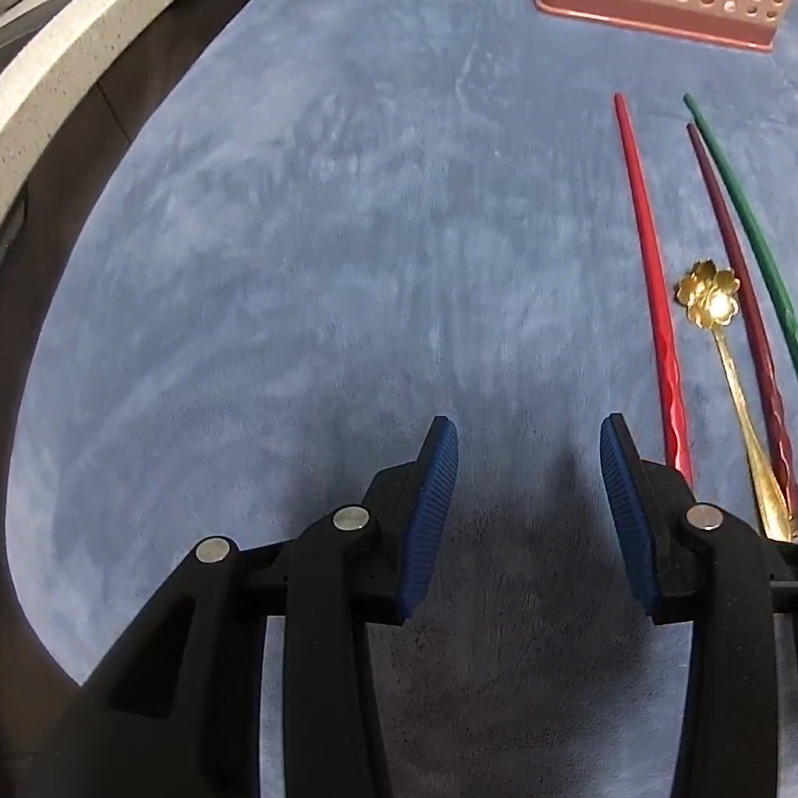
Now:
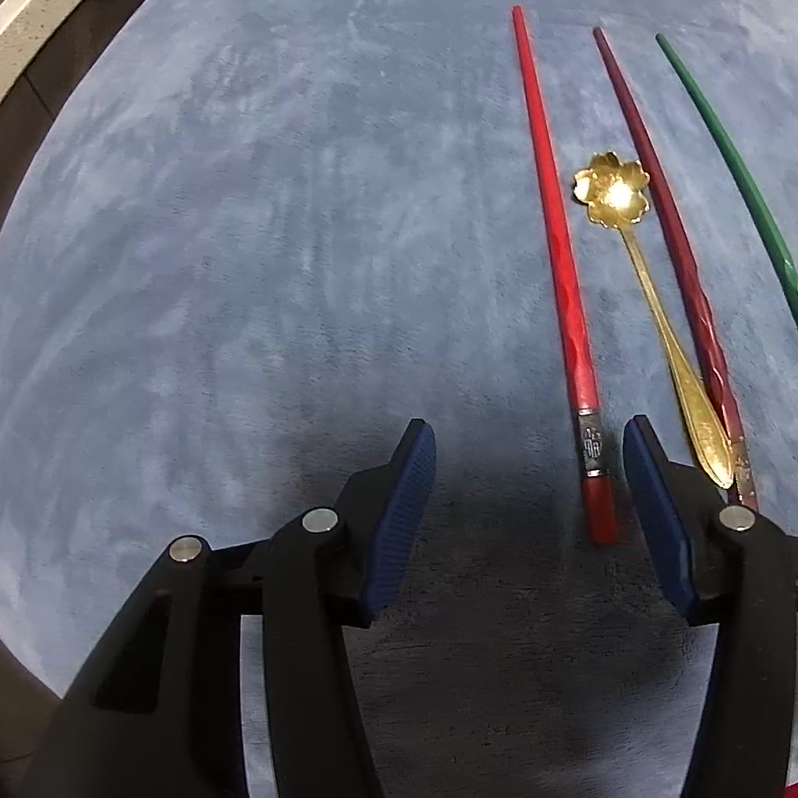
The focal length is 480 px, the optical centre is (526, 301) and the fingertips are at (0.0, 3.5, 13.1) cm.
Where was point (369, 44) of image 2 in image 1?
[480, 118]
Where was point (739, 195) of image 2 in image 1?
out of view
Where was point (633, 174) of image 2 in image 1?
[727, 280]
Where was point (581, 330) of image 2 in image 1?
[681, 421]
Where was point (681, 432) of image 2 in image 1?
[753, 509]
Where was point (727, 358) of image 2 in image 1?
[792, 445]
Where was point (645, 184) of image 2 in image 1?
[736, 290]
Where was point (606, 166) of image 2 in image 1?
[706, 273]
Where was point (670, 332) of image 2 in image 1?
[749, 424]
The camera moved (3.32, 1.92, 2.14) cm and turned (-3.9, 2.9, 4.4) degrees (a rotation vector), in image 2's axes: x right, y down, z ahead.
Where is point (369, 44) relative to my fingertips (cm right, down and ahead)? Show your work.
In image 1: (480, 118)
Lens distortion: too large to triangulate
Depth by eye ≈ 19.7 cm
Right of the camera ≈ -7.5 cm
Down from the camera ≈ -12.3 cm
Offset = (right, down, depth) − fingertips = (-7.5, -12.3, 19.7) − (0.0, 3.5, 13.1) = (-7.5, -15.8, 6.6) cm
Between the fingers? no
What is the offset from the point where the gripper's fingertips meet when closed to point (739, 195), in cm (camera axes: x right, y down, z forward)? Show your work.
In image 1: out of view, so can't triangulate
Depth by eye ≈ 18.1 cm
Right of the camera ≈ 8.8 cm
Down from the camera ≈ -4.4 cm
Offset = (right, down, depth) − fingertips = (8.8, -4.4, 18.1) − (0.0, 3.5, 13.1) = (8.8, -7.9, 5.0) cm
Between the fingers? no
